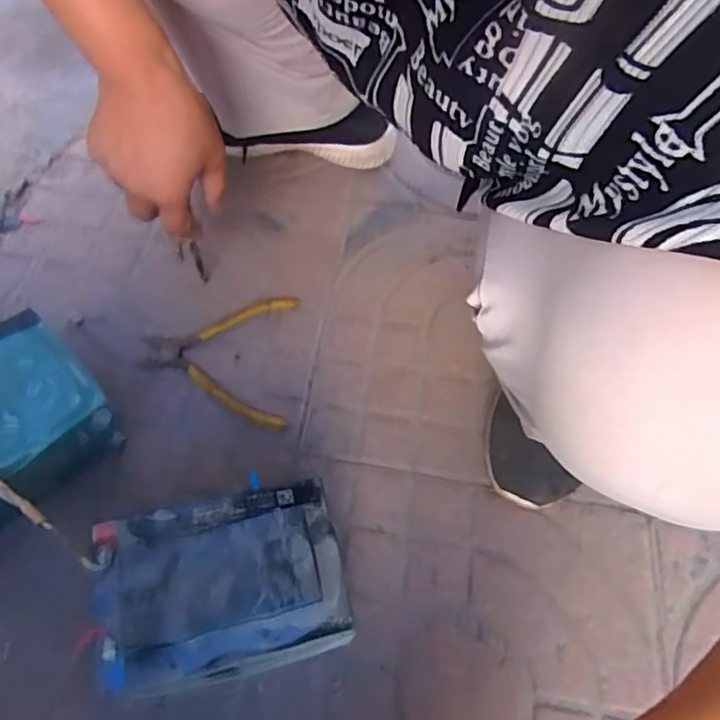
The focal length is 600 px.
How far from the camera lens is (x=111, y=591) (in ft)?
1.211

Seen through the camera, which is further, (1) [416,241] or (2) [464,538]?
(1) [416,241]

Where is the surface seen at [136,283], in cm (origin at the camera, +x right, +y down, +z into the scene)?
(-22.6, -7.8, 59.6)

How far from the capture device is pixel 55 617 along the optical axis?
17.77 inches

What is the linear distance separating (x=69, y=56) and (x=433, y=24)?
68.8cm

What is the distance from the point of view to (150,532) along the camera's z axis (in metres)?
0.384

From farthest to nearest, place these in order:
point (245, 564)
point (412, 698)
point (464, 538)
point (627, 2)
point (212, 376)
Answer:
point (212, 376) → point (464, 538) → point (412, 698) → point (245, 564) → point (627, 2)

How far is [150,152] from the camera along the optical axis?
406mm

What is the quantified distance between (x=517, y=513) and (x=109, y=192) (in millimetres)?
533

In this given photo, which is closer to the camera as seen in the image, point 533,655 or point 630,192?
point 630,192

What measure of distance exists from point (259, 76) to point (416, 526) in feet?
1.426

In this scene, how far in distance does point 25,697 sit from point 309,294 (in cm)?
39.5

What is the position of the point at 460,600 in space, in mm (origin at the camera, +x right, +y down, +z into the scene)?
(75, 182, 474)

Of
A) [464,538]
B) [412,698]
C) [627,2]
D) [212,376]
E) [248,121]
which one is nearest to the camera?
[627,2]

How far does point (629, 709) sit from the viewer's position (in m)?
0.449

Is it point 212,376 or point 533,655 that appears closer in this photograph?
point 533,655

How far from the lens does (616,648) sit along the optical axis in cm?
46.8

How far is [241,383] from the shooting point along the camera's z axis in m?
0.551

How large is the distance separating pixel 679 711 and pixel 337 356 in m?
0.373

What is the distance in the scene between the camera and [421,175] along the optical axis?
68.7cm

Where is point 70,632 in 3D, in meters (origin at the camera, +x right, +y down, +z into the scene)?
(-0.214, 0.200, 0.450)

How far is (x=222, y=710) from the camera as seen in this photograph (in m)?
0.429

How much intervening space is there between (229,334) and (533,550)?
1.066ft
